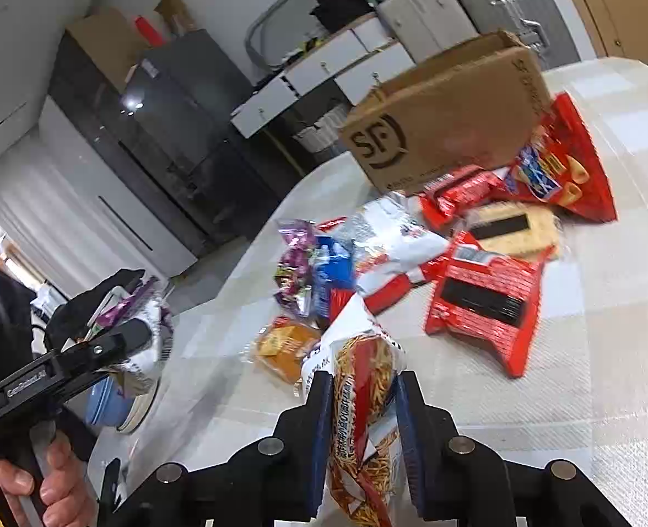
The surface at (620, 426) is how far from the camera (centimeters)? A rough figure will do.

Roughly 10 centimetres from the viewpoint.

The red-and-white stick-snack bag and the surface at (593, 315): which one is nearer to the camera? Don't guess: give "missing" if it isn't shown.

The red-and-white stick-snack bag is nearer the lens.

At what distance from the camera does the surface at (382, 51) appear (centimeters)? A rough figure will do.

I'd say 135 centimetres.

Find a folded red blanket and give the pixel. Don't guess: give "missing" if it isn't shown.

missing

